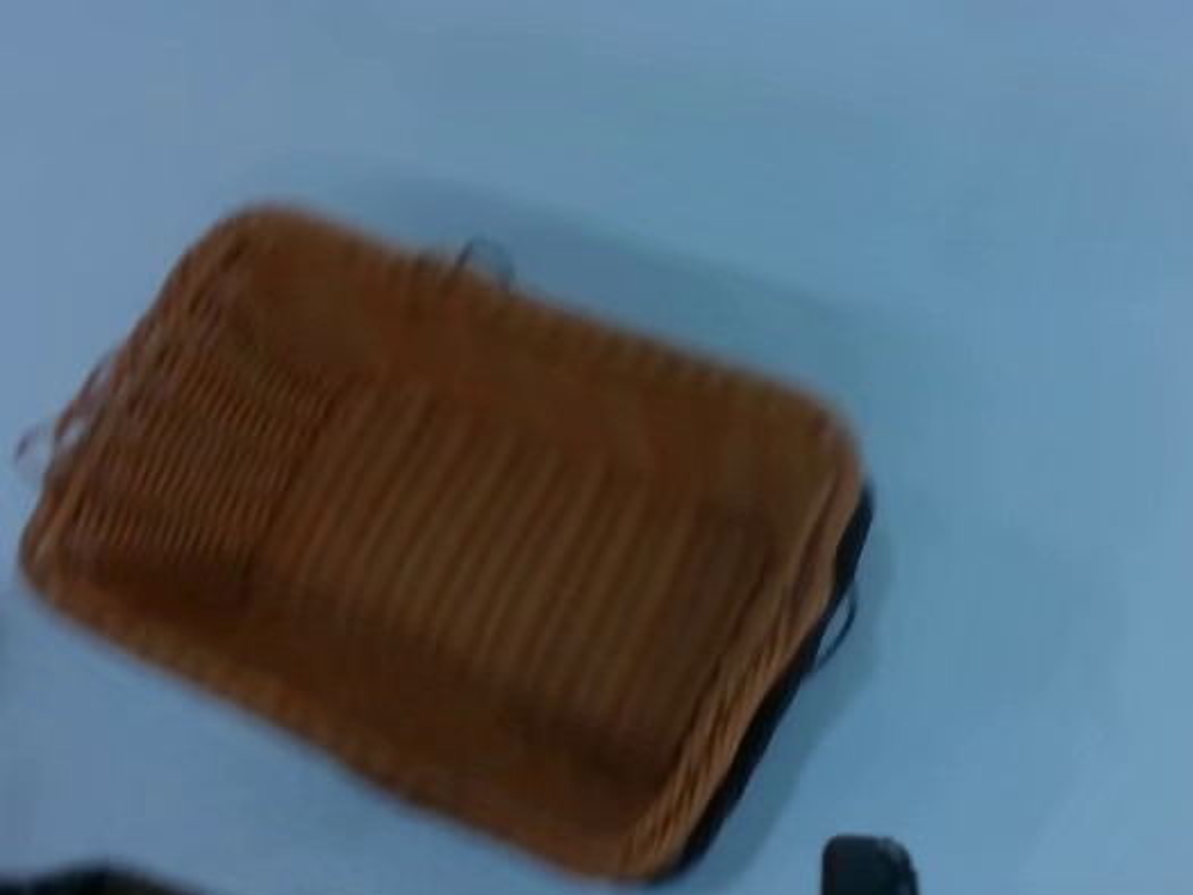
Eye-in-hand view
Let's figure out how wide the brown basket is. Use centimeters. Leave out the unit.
18
